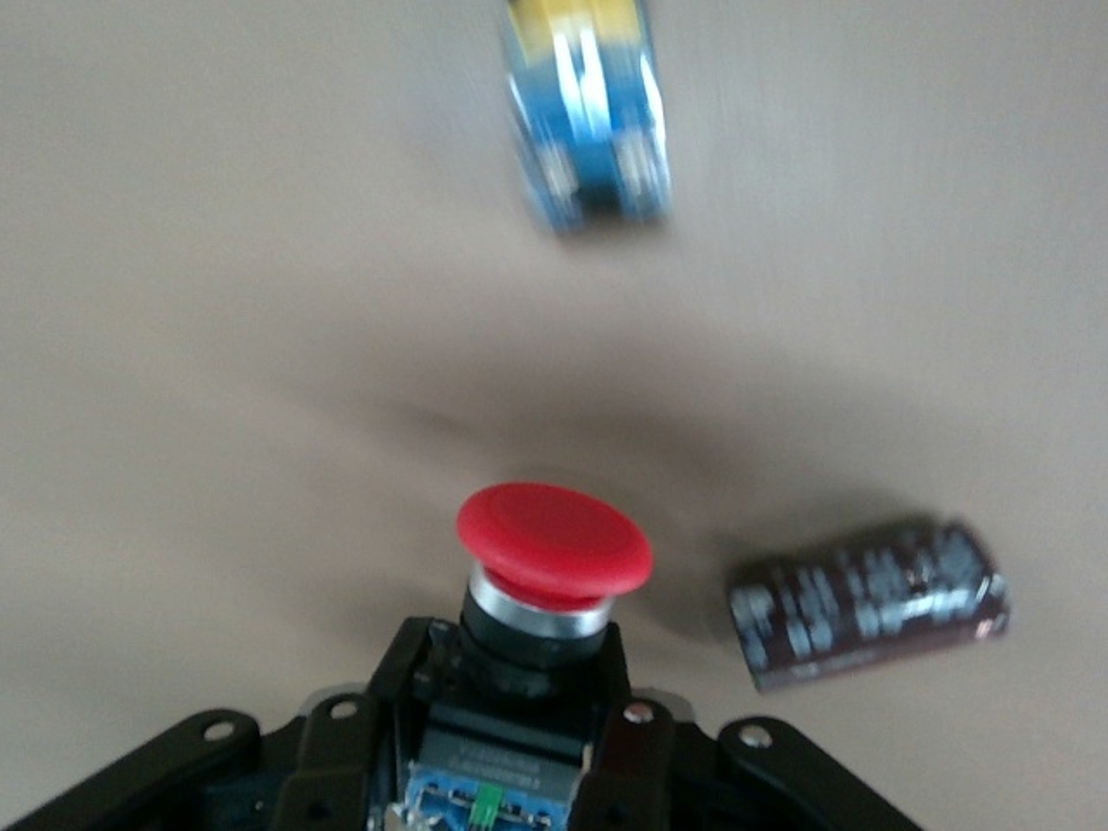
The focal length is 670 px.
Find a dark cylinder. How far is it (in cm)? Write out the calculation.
Location: (866, 608)
Opposite edges: (735, 628), (996, 567)
Apparent size = √((996 - 735)² + (628 - 567)²) = 268 px
Real size ≈ 6.1 cm
Distance = focal length · real size / apparent size = 670 · 6.1 / 268 = 15.2 cm
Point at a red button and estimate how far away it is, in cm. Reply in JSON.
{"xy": [554, 542], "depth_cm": 12.3}
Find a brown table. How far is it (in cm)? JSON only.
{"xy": [208, 310], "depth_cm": 18.7}
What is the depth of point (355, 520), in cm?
19.6
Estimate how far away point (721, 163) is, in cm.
16.1
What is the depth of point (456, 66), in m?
0.16
